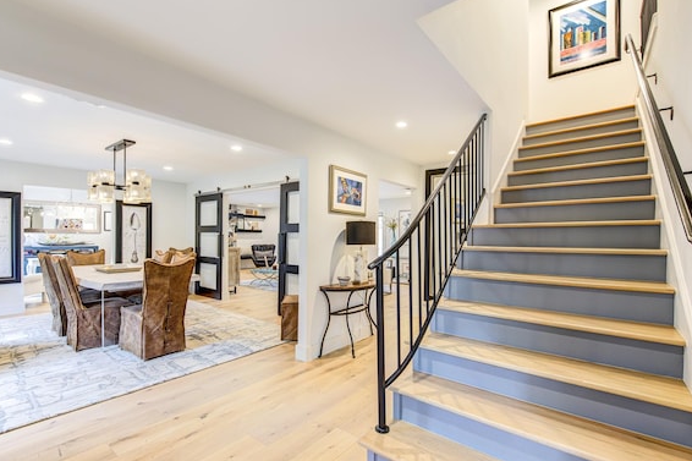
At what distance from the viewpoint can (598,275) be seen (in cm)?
208

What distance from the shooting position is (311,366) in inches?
126

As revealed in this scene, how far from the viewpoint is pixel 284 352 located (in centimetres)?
353

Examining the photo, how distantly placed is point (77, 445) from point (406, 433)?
1.99m

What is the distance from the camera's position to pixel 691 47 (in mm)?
1525

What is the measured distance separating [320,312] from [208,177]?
455 centimetres

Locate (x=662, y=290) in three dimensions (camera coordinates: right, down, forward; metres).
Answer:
(1.61, 0.31, 1.68)

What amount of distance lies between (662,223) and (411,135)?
2.34m

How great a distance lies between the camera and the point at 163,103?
2.17m

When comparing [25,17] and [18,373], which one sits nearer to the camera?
[25,17]

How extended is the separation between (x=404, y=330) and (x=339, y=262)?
1166 millimetres

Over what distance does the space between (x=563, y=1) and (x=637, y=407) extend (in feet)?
18.0

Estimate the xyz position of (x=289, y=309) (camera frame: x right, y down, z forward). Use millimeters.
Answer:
(-676, 942, 3823)

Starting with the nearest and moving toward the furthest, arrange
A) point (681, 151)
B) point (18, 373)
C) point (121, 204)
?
1. point (681, 151)
2. point (18, 373)
3. point (121, 204)

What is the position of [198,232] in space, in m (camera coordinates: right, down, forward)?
(-3.17, 0.05, 6.92)

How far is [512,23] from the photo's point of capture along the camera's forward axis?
369cm

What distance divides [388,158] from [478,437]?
365 cm

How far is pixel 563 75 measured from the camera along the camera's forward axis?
4582mm

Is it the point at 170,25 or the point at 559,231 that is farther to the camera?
the point at 559,231

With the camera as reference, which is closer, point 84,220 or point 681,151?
point 681,151

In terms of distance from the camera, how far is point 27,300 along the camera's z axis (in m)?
6.10

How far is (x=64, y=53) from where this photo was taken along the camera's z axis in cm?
176

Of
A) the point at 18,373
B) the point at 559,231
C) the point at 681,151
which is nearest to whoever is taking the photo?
the point at 681,151
